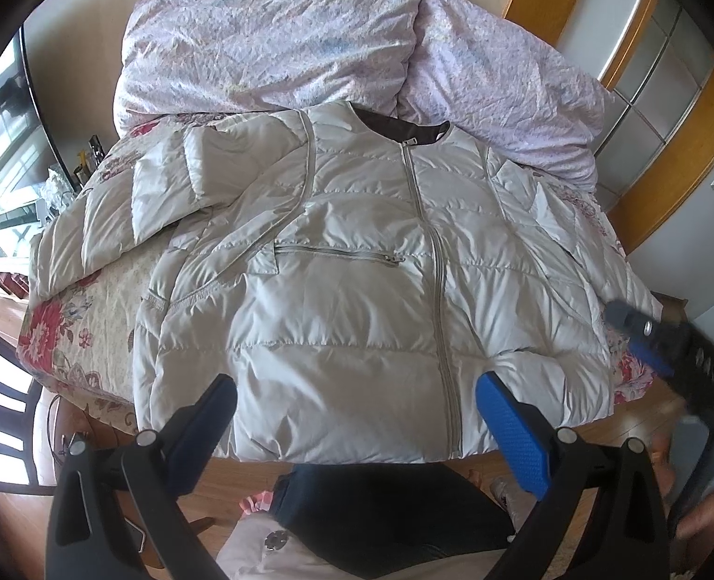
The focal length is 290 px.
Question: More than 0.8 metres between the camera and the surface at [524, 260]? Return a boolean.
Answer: false

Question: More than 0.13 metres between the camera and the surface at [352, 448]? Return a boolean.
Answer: true

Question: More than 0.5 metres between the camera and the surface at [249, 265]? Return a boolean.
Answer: false

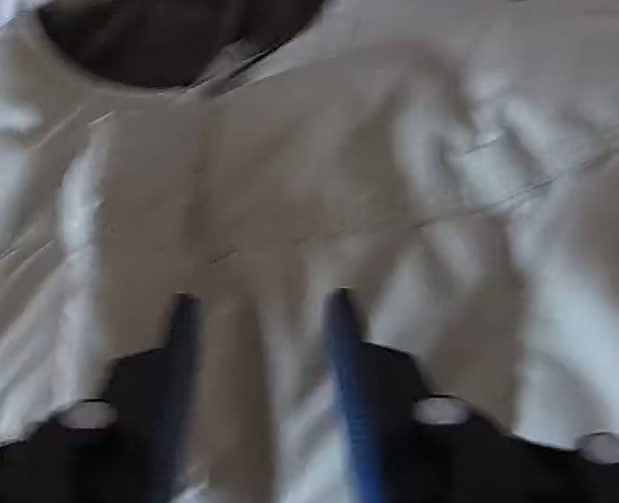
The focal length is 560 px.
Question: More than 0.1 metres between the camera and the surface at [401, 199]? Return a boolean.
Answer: true

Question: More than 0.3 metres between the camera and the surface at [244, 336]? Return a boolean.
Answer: false

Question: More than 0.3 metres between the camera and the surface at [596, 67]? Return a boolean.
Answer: false

